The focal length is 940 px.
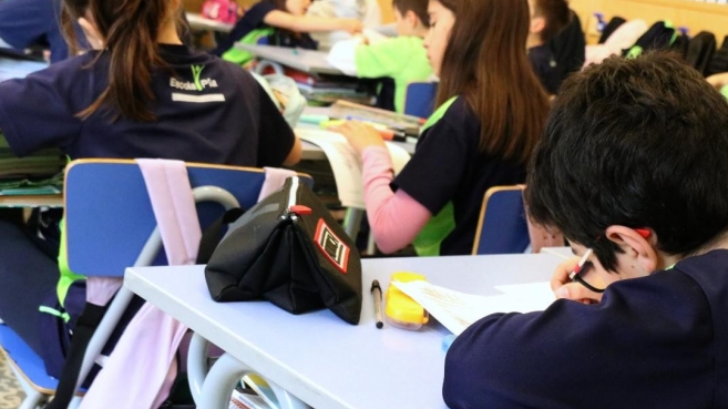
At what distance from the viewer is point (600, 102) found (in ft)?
3.41

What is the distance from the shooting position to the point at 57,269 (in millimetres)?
1813

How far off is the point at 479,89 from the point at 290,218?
983mm

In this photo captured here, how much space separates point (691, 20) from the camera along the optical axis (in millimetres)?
4976

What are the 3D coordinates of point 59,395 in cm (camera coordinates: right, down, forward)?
(-50, 31, 154)

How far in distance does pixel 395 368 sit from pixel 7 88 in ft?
3.09

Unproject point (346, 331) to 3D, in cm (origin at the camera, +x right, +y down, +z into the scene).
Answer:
(-2, 15, 114)

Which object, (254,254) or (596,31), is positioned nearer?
(254,254)

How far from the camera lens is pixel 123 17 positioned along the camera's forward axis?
5.53ft

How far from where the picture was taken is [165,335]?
1.50 meters

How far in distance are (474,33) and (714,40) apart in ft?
9.54

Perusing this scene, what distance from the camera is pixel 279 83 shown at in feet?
8.81

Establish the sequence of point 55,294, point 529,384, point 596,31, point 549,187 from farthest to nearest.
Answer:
point 596,31 → point 55,294 → point 549,187 → point 529,384

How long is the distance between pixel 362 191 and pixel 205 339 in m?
1.15

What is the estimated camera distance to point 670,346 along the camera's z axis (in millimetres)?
870

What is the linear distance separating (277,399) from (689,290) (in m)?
0.49

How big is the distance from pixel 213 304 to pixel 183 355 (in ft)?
1.35

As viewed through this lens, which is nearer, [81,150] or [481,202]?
[81,150]

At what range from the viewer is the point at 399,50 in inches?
149

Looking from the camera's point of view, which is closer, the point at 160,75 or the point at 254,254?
the point at 254,254

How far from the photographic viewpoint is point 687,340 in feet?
2.86

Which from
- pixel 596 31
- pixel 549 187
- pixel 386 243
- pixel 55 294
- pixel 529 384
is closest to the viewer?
pixel 529 384

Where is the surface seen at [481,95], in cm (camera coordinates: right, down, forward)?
(25, -24, 204)
